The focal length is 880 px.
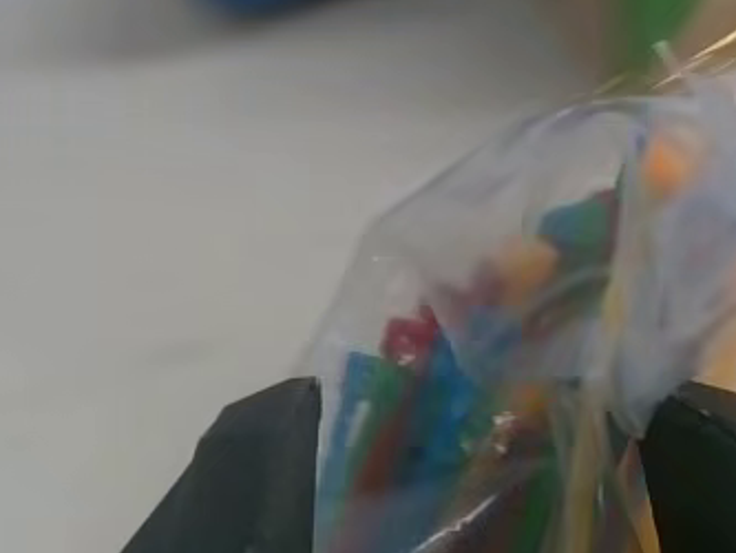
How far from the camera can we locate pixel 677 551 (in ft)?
0.271

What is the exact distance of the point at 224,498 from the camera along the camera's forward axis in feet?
0.233

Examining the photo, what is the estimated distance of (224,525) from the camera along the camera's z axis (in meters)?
0.068

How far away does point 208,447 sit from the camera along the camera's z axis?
3.18 inches
